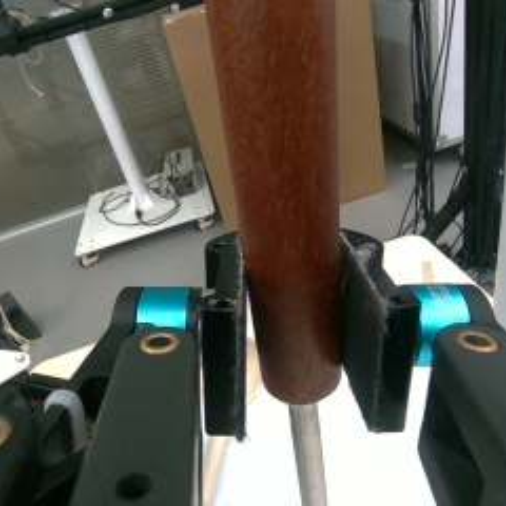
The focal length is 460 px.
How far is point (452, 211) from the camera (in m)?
1.339
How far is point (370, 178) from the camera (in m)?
1.985
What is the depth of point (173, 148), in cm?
250.0
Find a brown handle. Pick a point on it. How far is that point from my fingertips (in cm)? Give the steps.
Where the fingertips would meet: at (279, 278), depth ~ 11.2 cm
Brown handle: at (270, 36), depth ~ 6.8 cm
Ahead = object depth - fingertip depth = 6.8 - 11.2 = -4.4 cm
Right of the fingertips ~ -0.5 cm
Down from the fingertips ~ -3.9 cm
Straight-line distance = sqrt(ahead**2 + right**2 + down**2) = sqrt((-4.4)**2 + (-0.5)**2 + (-3.9)**2) = 5.9 cm
